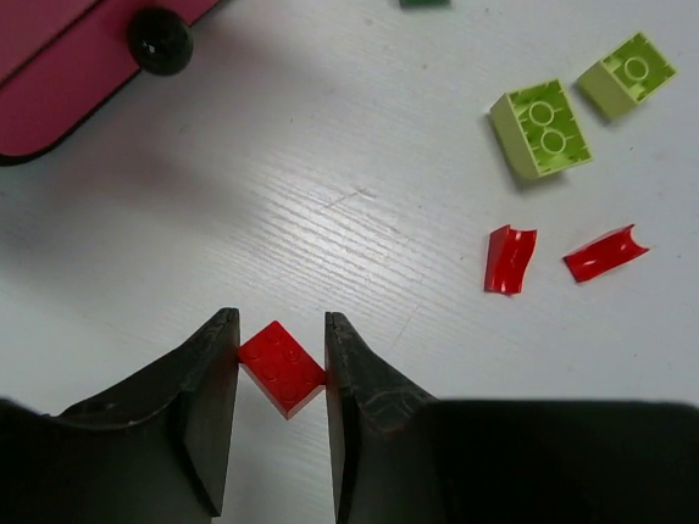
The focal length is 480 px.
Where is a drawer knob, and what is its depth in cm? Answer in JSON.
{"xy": [159, 40], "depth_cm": 22.0}
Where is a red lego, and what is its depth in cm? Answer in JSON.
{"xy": [281, 367], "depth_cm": 13.7}
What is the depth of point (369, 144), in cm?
26.1
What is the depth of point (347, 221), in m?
0.253
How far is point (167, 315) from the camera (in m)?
0.240
